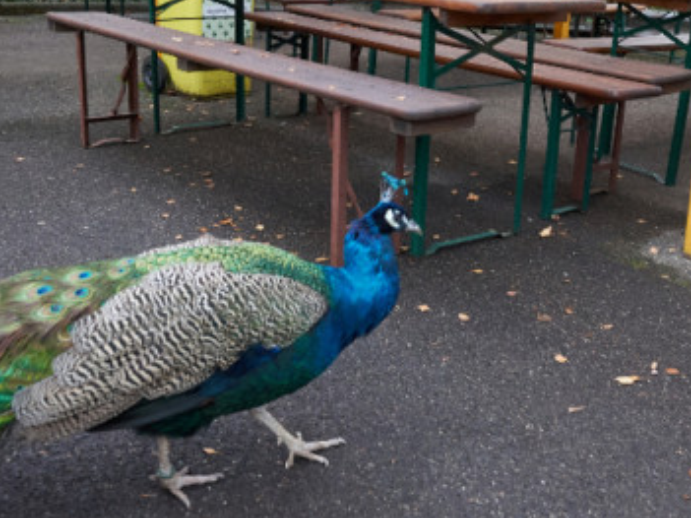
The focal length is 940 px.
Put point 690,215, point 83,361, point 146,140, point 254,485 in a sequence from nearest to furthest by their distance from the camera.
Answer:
1. point 83,361
2. point 254,485
3. point 690,215
4. point 146,140

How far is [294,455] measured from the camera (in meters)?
2.93

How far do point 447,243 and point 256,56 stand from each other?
1.68 metres

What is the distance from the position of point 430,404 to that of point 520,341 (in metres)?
0.68

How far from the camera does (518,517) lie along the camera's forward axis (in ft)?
8.99

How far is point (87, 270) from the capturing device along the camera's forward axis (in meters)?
2.47

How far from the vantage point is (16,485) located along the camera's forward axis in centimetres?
270

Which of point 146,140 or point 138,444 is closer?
point 138,444

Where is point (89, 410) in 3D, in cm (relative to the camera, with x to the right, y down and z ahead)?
(-63, 38, 226)

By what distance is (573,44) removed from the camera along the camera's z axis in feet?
24.3

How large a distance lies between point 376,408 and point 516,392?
1.73 feet

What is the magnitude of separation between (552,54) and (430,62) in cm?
169

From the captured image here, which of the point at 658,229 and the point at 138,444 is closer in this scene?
the point at 138,444

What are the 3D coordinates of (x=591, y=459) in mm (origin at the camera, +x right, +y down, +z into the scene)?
(771, 636, 3053)

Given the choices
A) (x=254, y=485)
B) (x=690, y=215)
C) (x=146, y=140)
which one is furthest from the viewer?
(x=146, y=140)

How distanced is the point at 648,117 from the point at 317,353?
6471 mm

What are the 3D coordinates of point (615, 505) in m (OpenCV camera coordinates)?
(0.78, 0.72, 2.83)

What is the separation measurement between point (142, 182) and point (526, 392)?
10.3ft

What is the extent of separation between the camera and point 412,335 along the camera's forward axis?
3842 mm

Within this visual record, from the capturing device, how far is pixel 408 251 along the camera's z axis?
15.8 feet

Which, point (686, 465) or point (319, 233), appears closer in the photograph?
point (686, 465)

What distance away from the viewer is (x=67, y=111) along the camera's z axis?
24.7 ft

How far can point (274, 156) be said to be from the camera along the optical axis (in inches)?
254
